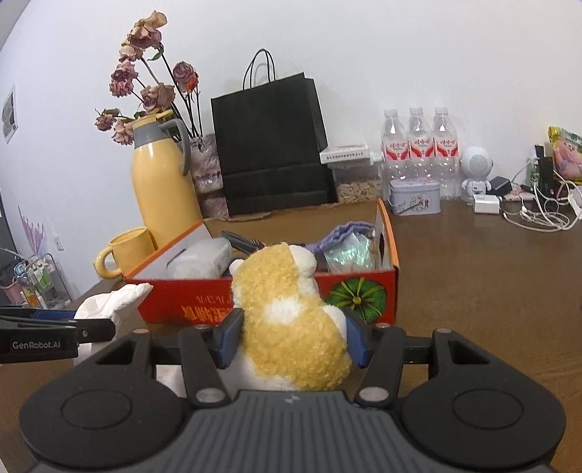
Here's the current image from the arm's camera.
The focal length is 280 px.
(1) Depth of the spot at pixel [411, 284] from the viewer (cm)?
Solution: Estimated at 32.4 centimetres.
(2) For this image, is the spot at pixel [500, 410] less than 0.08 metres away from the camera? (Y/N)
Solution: Y
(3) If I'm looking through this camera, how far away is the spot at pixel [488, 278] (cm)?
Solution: That's 29.0 centimetres.
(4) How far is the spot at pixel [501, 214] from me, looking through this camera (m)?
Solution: 0.459 metres, roughly.
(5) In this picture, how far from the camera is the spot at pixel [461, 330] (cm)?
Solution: 22.9 centimetres from the camera.
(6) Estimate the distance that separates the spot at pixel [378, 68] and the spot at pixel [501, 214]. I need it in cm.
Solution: Best guess: 44.0 centimetres.
